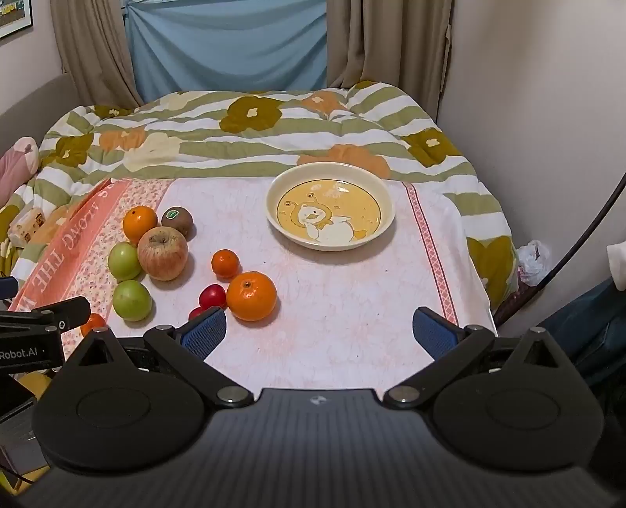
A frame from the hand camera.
### i need the depth for the point seen at (x=332, y=312)
A rough figure will do.
Approx. 35 centimeters

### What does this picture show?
A robot gripper faces a bed with a striped, flowered cover, where assorted fruit and a plate sit on a pale cloth.

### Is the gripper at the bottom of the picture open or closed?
Open

### Say how far the point seen at (x=332, y=312) is from pixel (x=184, y=300). A rough figure will do.
Approx. 19 centimeters

### am i right that the plate seen at (x=387, y=199) is further from camera than pixel (x=324, y=156)
True or false?
False

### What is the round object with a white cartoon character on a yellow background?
It is a plate.

### Pixel (x=324, y=156) from the plate seen at (x=387, y=199), distance? A rough figure will do.
Approx. 50 centimeters

